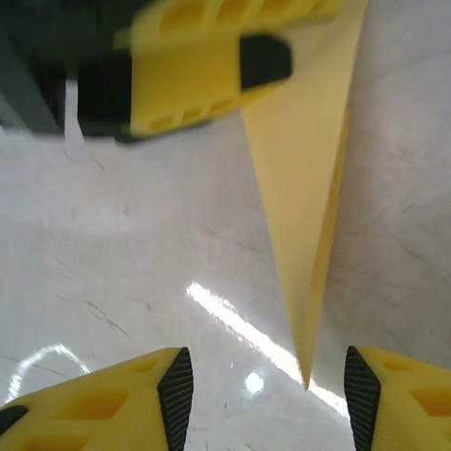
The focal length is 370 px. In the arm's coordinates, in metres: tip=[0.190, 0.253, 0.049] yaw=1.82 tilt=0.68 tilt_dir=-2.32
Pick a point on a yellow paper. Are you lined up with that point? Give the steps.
Yellow paper: pixel (295, 122)
Going straight down, the gripper lands at: (312, 337)
Offset right in the picture ≈ -0.004 m
Offset up in the picture ≈ 0.077 m
Picture right, in the arm's axes = (cos(yaw), sin(yaw)) = (cos(1.82), sin(1.82)) = (-0.247, 0.969)
Picture up, in the arm's axes = (-sin(yaw), cos(yaw)) = (-0.969, -0.247)
Move = offset right · picture right + offset up · picture up = -0.004 · (-0.247, 0.969) + 0.077 · (-0.969, -0.247) = (-0.074, -0.023) m
New position = tip + move = (0.190, 0.253) + (-0.074, -0.023) = (0.116, 0.230) m
Distance to move = √((-0.074)² + (-0.023)²) = 0.077 m
Lined up (within 0.02 m)? 0.077 ≥ 0.02, so no
